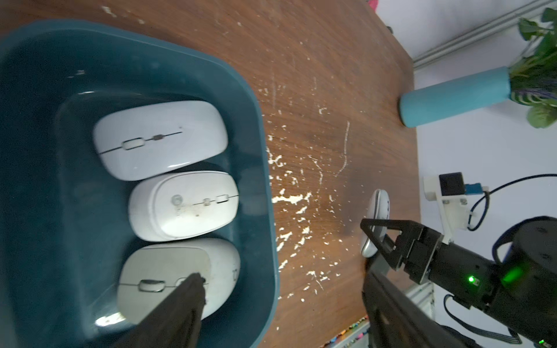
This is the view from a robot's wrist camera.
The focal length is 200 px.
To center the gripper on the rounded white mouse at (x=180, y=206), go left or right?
Left.

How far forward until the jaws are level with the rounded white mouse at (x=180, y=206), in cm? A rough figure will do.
8 centimetres.

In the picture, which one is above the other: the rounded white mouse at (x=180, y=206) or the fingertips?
The rounded white mouse at (x=180, y=206).

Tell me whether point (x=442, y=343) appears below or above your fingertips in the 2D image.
Below.

